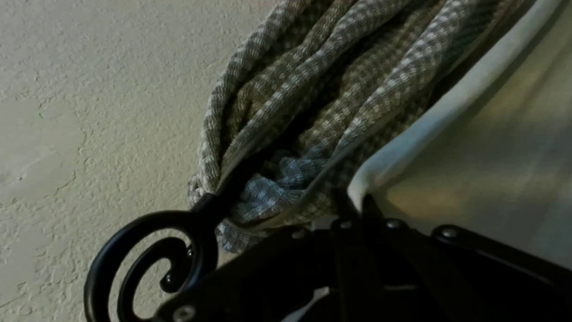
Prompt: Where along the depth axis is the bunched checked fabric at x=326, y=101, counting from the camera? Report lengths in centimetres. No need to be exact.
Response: 25 cm.

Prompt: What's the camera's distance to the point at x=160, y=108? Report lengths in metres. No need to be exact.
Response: 0.30 m.

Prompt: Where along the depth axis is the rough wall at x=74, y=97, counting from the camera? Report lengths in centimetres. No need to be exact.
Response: 29 cm.

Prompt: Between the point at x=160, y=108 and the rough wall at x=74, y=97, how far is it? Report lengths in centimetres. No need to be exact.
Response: 7 cm.

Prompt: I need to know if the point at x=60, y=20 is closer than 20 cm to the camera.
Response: No.

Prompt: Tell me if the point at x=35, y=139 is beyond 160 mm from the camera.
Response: Yes.

